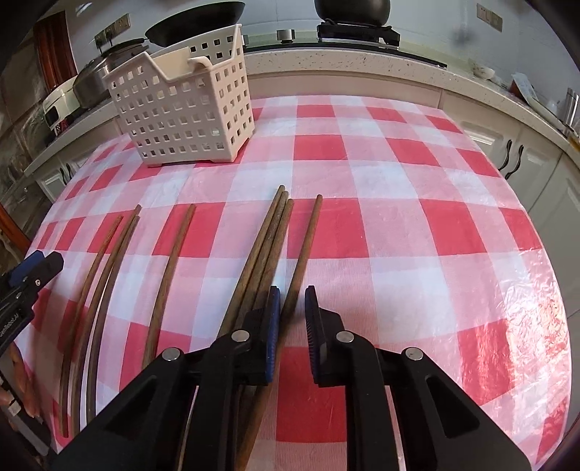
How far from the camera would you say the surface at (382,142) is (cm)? Approximately 23.4 cm.
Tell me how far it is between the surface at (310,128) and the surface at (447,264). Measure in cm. roughly 22.5 cm
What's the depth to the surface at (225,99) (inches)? The camera is 7.0 in from the surface at (225,99).
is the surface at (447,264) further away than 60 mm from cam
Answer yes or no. yes
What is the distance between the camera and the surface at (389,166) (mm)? Depth: 204 mm.
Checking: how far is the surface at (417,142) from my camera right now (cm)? Roughly 23.5 cm from the viewpoint.
